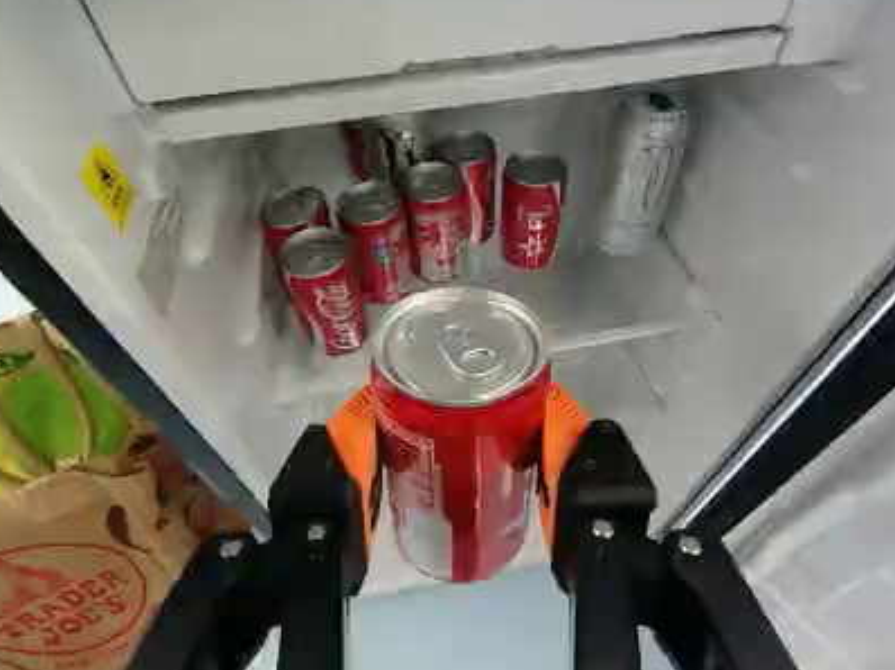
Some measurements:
[INFO] width (the silver can near x=646, y=145): 2.4 in
[INFO] length (the silver can near x=646, y=145): 5.8 in
